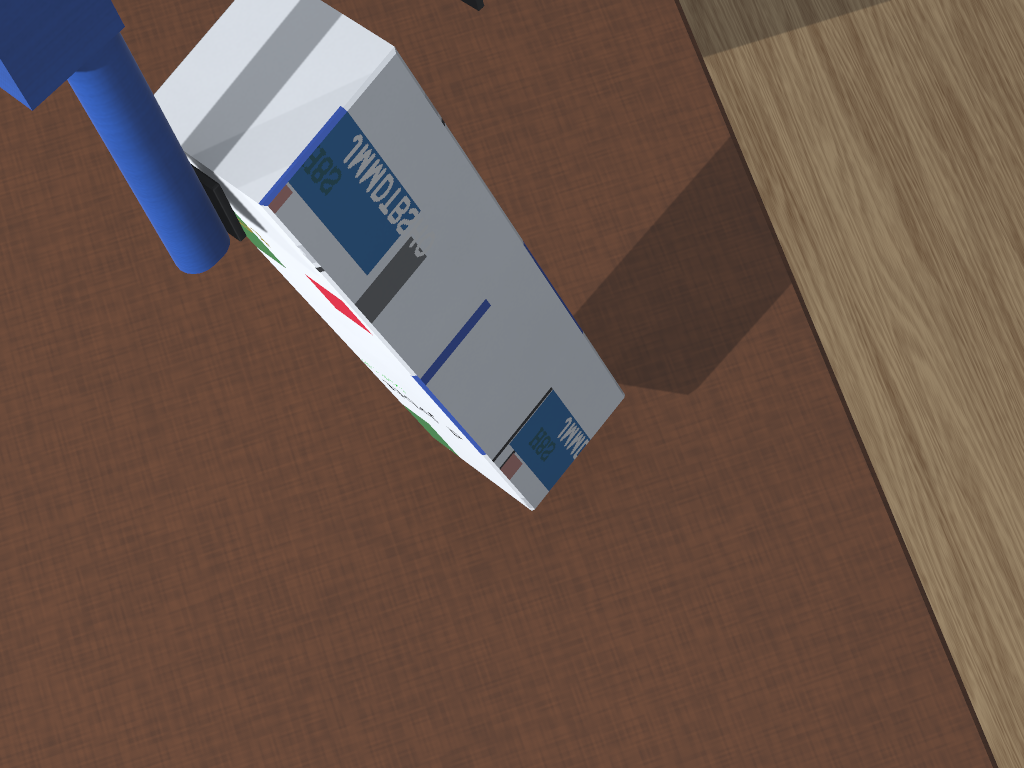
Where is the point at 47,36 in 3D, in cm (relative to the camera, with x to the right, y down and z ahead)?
(-8.0, -6.0, 35.4)

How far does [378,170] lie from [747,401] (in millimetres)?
210

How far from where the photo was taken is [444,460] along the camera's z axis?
0.599 metres

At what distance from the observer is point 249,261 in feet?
2.033

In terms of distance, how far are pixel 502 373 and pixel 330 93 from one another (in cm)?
12.1

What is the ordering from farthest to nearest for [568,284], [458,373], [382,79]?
[568,284]
[458,373]
[382,79]

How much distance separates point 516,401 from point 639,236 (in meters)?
0.116

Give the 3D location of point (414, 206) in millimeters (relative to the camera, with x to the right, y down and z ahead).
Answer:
(-21, -38, 442)

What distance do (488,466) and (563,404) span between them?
0.026 metres

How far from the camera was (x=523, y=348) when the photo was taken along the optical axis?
0.512 metres

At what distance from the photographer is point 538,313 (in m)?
0.508

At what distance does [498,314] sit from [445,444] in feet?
0.296

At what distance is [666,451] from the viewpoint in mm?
600

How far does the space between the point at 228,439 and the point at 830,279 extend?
106.9 centimetres

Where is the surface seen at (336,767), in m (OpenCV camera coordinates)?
(-0.049, 0.106, 0.569)

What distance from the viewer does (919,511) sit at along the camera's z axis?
154.9 cm

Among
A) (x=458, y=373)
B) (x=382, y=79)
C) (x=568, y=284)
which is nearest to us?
(x=382, y=79)

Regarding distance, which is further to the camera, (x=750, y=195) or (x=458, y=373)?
(x=750, y=195)

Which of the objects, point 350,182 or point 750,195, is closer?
point 350,182

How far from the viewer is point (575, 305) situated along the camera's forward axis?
61.5cm

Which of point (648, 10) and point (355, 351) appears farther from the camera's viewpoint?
point (648, 10)

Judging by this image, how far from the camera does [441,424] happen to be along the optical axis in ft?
1.750

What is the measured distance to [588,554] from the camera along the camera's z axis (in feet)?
1.934
